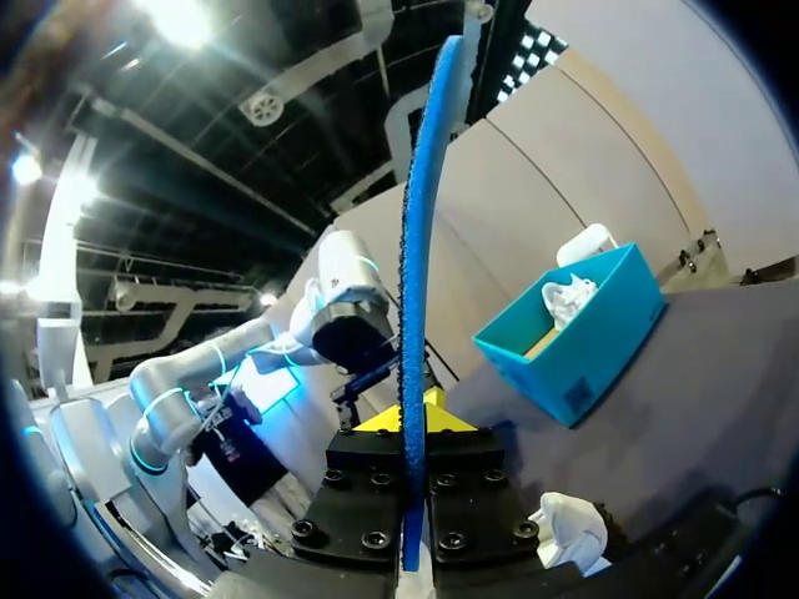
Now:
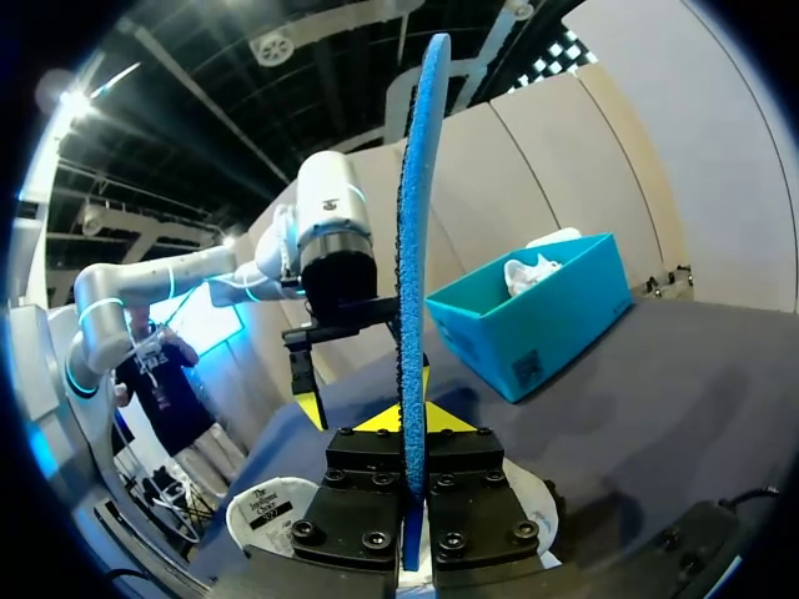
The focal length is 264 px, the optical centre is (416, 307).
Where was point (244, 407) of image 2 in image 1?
[308, 457]
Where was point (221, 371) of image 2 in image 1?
[283, 426]
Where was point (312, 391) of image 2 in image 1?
hidden
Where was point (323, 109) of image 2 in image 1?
[330, 156]
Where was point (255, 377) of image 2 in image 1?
[316, 428]
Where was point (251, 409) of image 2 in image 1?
[316, 459]
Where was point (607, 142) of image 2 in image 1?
[606, 127]
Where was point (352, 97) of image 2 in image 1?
[354, 140]
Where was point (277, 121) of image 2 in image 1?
[288, 177]
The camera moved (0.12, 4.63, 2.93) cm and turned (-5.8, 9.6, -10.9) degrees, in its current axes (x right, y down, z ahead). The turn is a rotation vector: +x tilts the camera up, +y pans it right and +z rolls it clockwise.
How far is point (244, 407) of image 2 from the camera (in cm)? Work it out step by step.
Same point in image 1: (308, 457)
Lens distortion: too large to triangulate
Estimated depth ≈ 176.9 cm
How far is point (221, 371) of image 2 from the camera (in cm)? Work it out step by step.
Same point in image 1: (283, 426)
Lens distortion: too large to triangulate
Estimated depth ≈ 167.7 cm
